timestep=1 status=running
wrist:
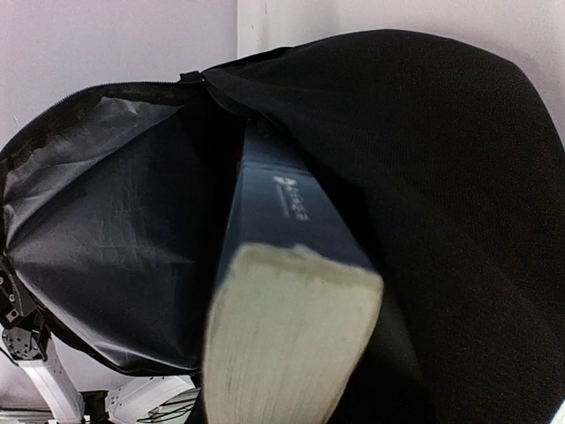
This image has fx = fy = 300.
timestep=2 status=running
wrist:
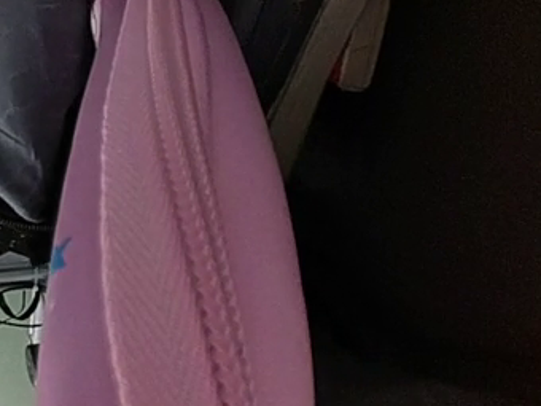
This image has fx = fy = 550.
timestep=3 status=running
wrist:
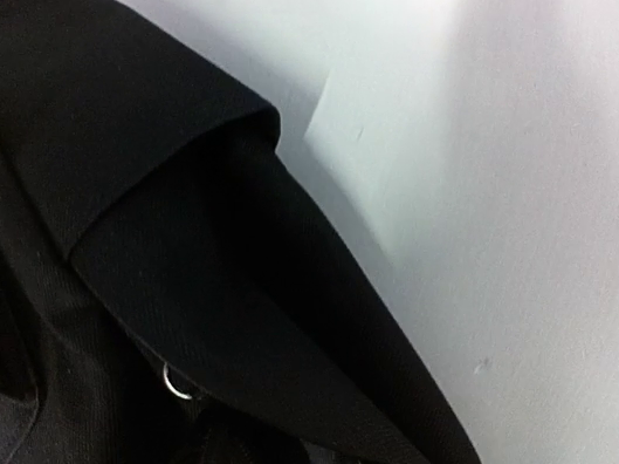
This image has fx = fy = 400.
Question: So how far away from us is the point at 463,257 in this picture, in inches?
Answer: 4.2 inches.

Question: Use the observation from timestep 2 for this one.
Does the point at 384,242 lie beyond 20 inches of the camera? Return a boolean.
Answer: False

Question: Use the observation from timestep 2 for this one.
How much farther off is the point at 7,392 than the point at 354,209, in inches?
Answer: 45.2 inches.

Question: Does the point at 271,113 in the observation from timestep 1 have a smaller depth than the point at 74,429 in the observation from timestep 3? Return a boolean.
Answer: False

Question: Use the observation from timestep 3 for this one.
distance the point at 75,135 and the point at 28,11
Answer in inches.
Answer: 3.9 inches.

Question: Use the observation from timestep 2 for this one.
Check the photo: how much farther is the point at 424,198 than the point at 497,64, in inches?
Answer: 1.2 inches.

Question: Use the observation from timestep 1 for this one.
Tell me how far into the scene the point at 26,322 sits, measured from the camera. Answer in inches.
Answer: 11.2 inches.

